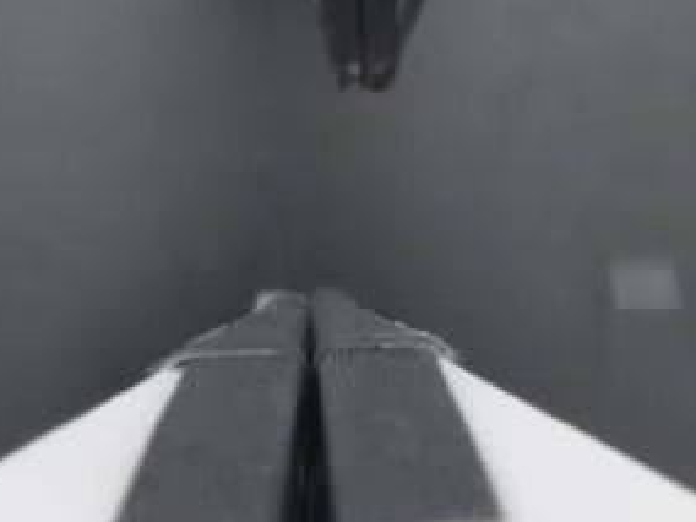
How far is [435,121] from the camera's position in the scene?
0.475 metres

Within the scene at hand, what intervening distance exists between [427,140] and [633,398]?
0.106 m

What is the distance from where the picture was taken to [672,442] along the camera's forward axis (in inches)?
15.83

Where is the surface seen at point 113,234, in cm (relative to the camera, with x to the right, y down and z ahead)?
(-6.6, -0.8, 43.9)

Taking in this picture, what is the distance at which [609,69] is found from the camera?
0.494m

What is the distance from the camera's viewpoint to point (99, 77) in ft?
1.575

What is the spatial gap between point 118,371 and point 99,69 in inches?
4.59

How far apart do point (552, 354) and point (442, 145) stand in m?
0.082

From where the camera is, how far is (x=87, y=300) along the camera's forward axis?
422 mm

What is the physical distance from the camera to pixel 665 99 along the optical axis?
486mm

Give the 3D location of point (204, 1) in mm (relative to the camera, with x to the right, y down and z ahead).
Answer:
(-46, -84, 506)

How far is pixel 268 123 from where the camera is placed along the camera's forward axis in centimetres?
47.1

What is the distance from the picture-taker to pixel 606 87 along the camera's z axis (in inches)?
19.24

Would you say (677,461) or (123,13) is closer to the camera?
(677,461)

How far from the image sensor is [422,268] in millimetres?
436

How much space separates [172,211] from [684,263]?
0.146m

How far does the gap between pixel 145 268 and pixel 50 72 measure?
86 millimetres

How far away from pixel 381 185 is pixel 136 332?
8.7 cm

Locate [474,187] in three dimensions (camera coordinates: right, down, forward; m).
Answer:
(0.037, -0.021, 0.457)
